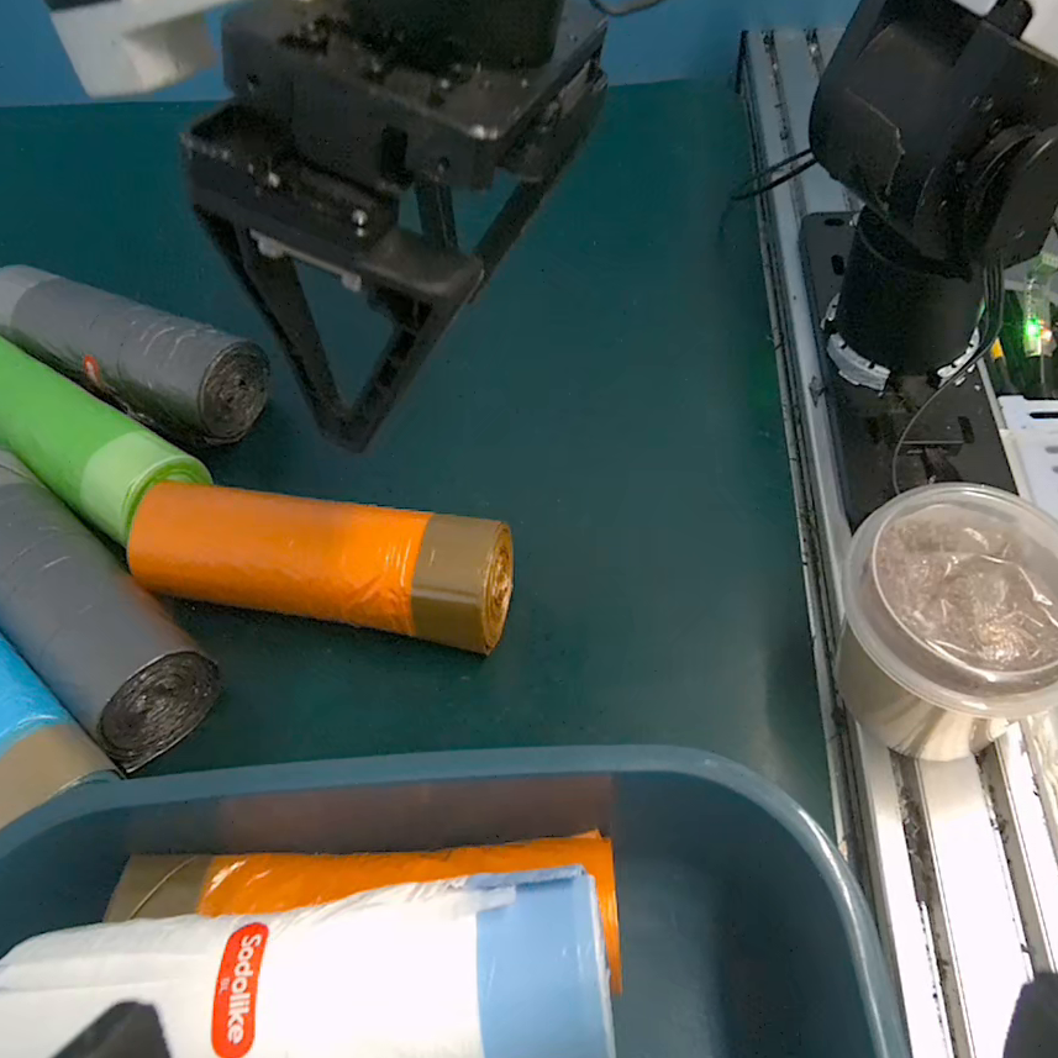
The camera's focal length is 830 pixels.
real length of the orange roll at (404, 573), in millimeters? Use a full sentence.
A ruler laid along the orange roll at (404, 573) would read about 149 mm.

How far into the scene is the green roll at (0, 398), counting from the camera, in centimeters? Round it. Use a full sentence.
From the lens, the green roll at (0, 398) is about 36 cm away.

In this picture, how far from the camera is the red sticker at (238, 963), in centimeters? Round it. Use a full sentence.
From the lens, the red sticker at (238, 963) is about 19 cm away.

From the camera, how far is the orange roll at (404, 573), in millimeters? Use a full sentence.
The orange roll at (404, 573) appears at a camera distance of 304 mm.

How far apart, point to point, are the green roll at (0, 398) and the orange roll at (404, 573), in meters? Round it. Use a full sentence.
Measured point to point, the green roll at (0, 398) and the orange roll at (404, 573) are 0.21 m apart.

